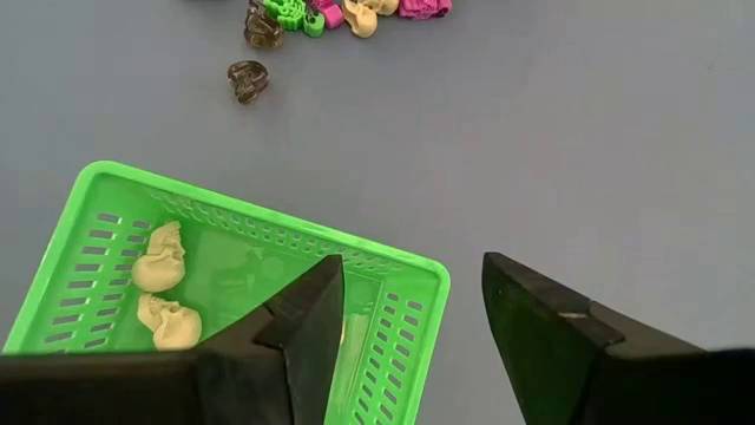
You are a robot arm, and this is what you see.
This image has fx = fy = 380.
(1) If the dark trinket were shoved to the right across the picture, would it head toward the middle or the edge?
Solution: The middle
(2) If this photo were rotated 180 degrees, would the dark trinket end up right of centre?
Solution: Yes
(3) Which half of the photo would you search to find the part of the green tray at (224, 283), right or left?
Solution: Left
